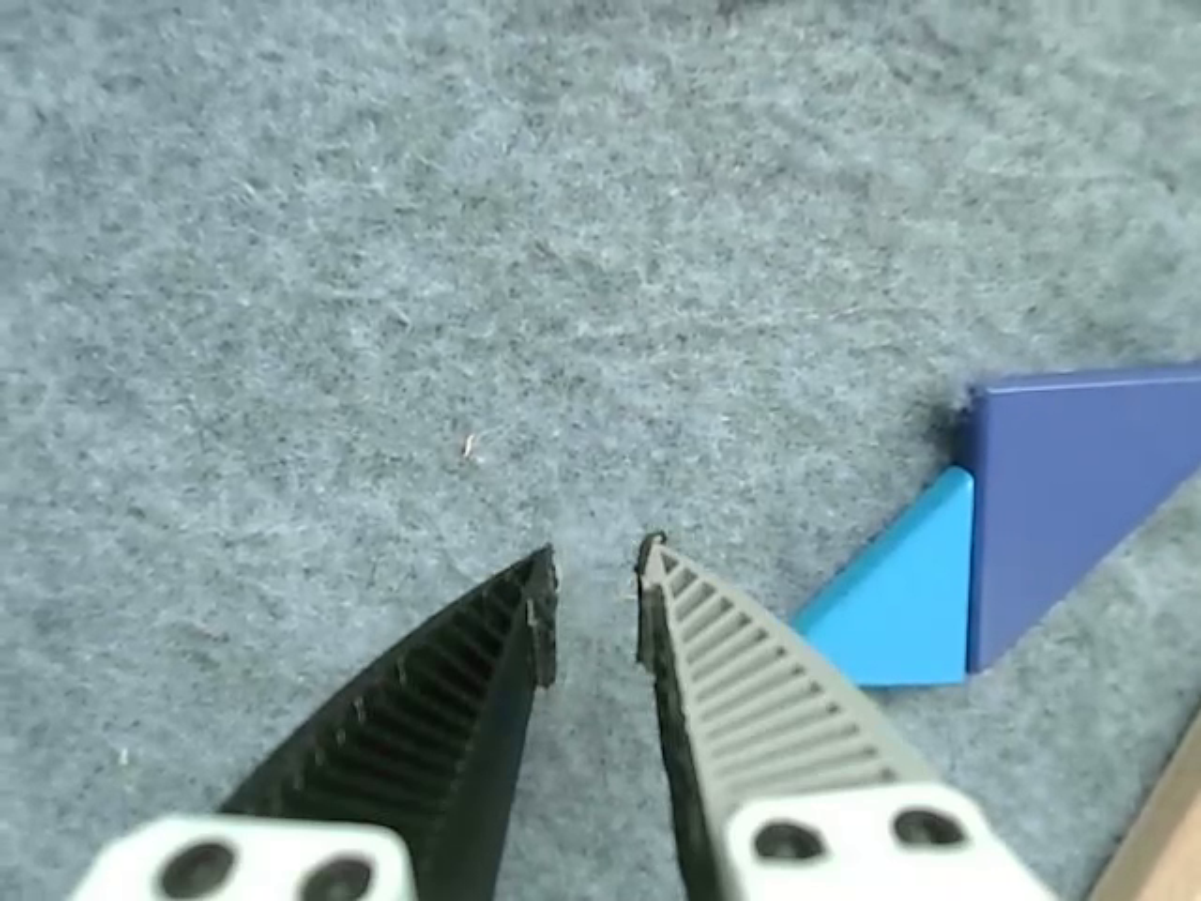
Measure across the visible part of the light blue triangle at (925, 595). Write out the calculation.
Real span ~ 2.0 cm
Edges: (873, 542), (967, 639)
Span in pixels = sqrt((967 - 873)**2 + (639 - 542)**2) = 135 px
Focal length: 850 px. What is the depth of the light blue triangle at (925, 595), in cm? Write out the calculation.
Depth = focal length * real span / span in pixels = 850 * 2.0 / 135 = 12.6 cm
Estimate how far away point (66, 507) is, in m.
0.14
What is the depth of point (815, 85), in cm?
12.6
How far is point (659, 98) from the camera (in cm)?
12.7
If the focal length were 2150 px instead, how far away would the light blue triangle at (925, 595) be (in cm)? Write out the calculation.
Depth = focal length * real span / span in pixels = 2150 * 2.0 / 135 = 31.9 cm
